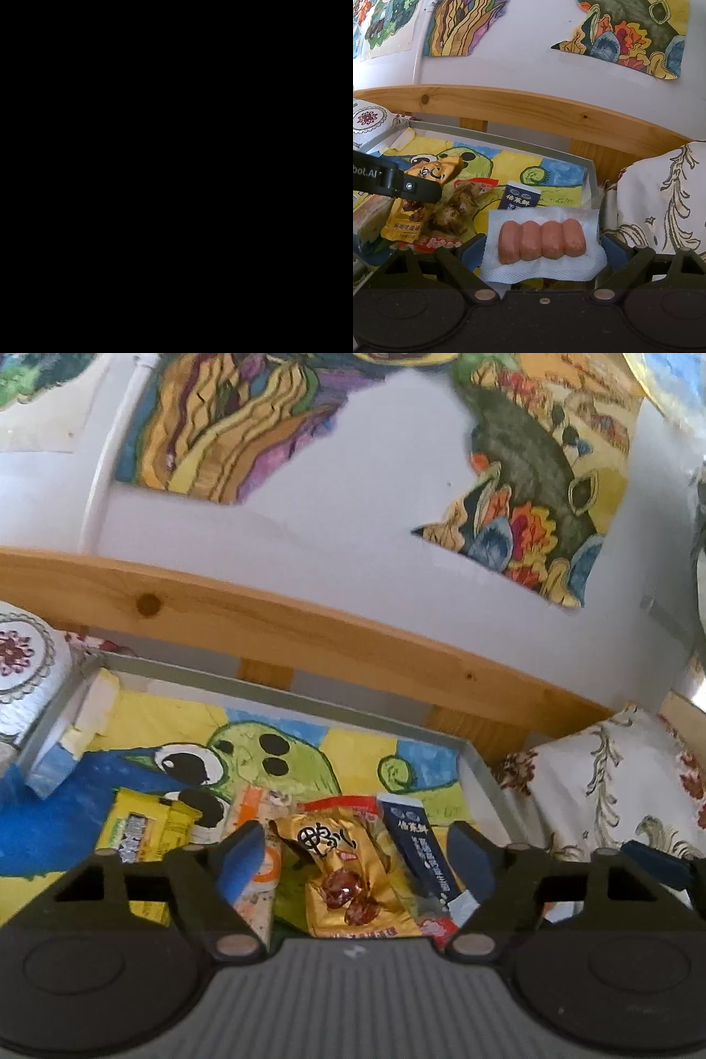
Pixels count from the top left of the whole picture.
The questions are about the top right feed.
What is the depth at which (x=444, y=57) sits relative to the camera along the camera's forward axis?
1.155 feet

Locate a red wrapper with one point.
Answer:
(439,241)

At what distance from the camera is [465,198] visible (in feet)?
0.66

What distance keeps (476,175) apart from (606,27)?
0.33 meters

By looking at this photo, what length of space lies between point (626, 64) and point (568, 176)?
22.8 centimetres

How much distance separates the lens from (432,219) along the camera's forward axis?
0.17 m

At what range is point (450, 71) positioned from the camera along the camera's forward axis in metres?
0.36

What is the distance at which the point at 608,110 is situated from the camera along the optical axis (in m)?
0.27

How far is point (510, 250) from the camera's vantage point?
0.387 feet

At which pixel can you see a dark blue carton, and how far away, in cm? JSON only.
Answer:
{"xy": [521, 198], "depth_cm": 24.2}

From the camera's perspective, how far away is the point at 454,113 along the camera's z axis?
1.061 ft

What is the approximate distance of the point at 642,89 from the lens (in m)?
0.30

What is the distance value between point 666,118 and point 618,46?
157 millimetres

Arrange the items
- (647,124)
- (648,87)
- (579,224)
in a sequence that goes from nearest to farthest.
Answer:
(579,224) < (647,124) < (648,87)

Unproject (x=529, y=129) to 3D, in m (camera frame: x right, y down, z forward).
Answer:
(-0.001, -0.072, 0.307)

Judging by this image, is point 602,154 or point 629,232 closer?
point 629,232

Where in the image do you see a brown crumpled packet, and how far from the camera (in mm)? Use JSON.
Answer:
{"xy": [456, 212], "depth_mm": 184}

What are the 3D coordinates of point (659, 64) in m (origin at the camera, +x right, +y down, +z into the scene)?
(0.226, -0.207, 0.269)

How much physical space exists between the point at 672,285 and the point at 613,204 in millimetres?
168

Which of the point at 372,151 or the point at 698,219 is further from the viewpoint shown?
the point at 372,151
